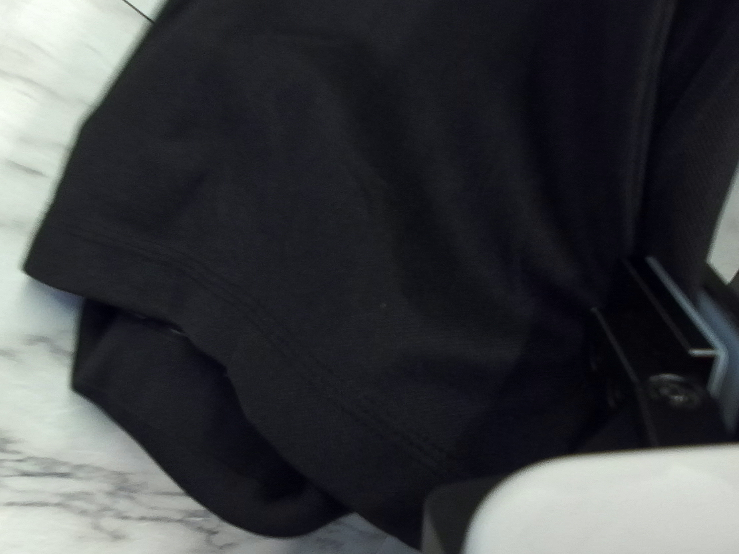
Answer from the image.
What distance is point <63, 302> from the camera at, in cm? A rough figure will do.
It's about 28 centimeters away.
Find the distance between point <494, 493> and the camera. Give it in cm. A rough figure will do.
Depth: 8 centimeters.
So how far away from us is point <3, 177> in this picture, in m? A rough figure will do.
Roughly 0.26 meters.
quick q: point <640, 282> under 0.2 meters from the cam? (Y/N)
Y.
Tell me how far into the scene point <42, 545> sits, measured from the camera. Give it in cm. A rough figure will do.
It's about 32 centimeters away.
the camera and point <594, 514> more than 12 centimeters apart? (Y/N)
N.
